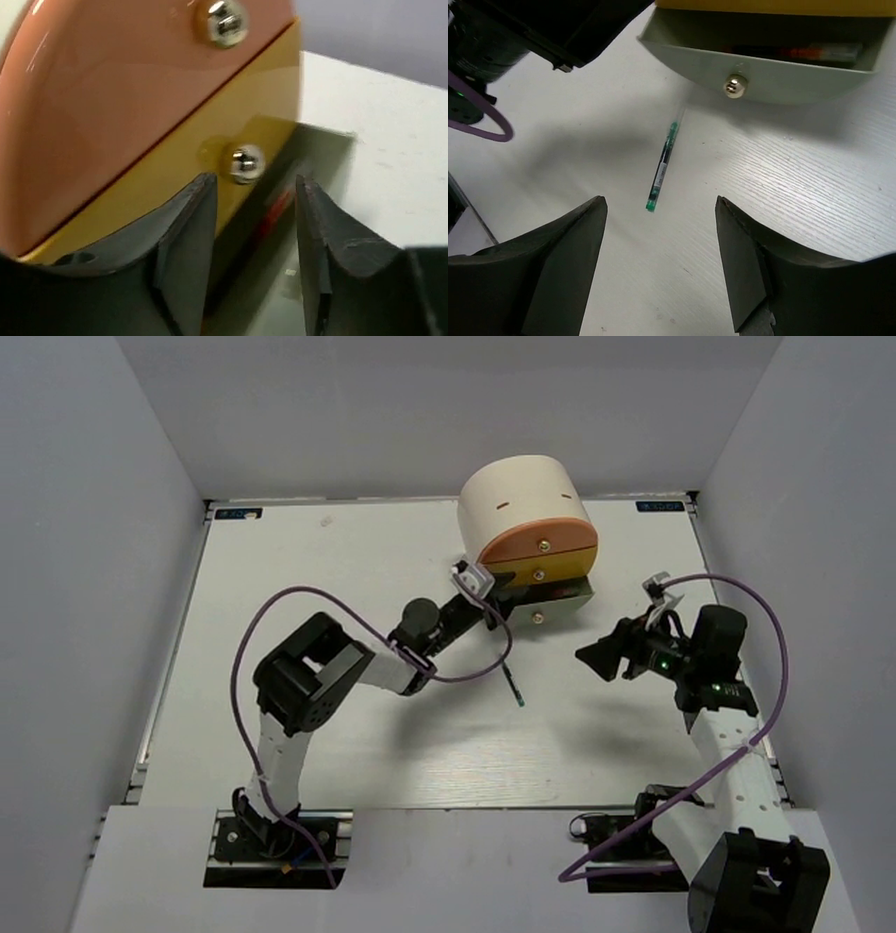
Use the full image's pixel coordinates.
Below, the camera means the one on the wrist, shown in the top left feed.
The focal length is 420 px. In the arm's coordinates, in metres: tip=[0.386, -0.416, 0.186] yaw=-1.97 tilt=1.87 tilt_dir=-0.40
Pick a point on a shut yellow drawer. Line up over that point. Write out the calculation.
Shut yellow drawer: pixel (199, 155)
Where the gripper would land: (259, 317)
Error right in the image ≈ -0.028 m
Error up in the image ≈ 0.041 m
Image right, in the arm's axes = (cos(yaw), sin(yaw)) = (cos(-1.97), sin(-1.97)) = (-0.389, -0.921)
Image up, in the arm's axes = (-sin(yaw), cos(yaw)) = (0.921, -0.389)
Move = error right * image right + error up * image up = -0.028 * (-0.389, -0.921) + 0.041 * (0.921, -0.389) = (0.049, 0.010) m
Target = tip + move = (0.386, -0.416) + (0.049, 0.010) = (0.435, -0.406) m
Distance to move = sqrt(0.049^2 + 0.010^2) = 0.050 m
Already lined up (within 0.02 m)? 0.050 >= 0.02, so no
